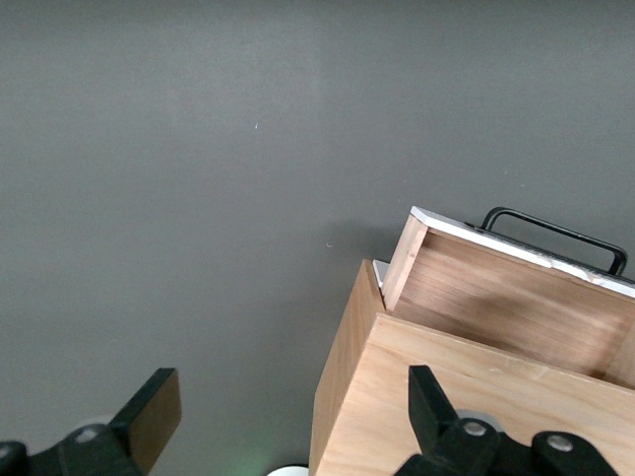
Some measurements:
Pixel x=564, y=175 lies at roughly 22.2 in from the camera.
Pixel x=296, y=178 lies at roughly 22.9 in from the camera.
Pixel x=442, y=451 lies at roughly 3.7 in from the camera.
